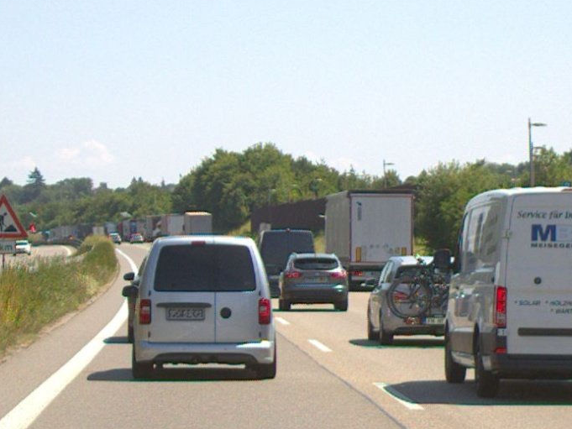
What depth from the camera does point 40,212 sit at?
66096 mm

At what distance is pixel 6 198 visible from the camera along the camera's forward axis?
66251 millimetres

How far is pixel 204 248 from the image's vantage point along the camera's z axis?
34.3 m

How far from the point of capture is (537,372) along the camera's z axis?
29615 mm
